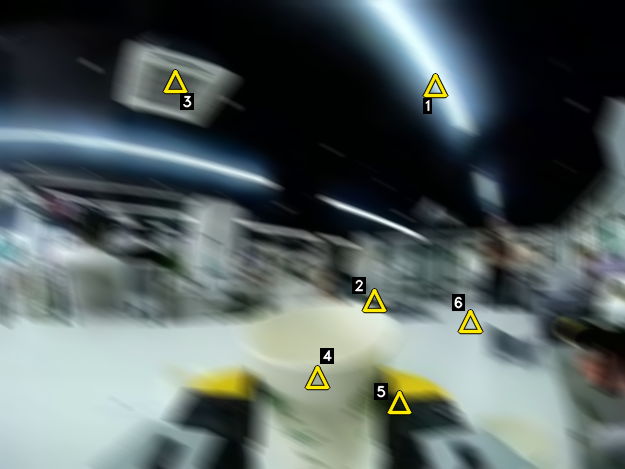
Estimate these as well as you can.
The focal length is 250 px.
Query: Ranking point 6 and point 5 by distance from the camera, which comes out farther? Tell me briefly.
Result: That would be point 6.
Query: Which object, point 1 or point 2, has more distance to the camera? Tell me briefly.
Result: Point 1 is deeper.
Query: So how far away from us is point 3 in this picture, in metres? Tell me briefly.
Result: The camera is 1.68 meters from point 3.
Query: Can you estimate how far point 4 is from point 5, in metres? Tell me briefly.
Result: About 0.03 meters apart.
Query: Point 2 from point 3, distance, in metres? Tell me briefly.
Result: ~2.37 meters
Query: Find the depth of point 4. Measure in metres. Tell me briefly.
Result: Close to 0.08 meters.
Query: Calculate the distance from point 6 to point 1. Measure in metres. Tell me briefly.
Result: Roughly 1.88 meters in a straight line.
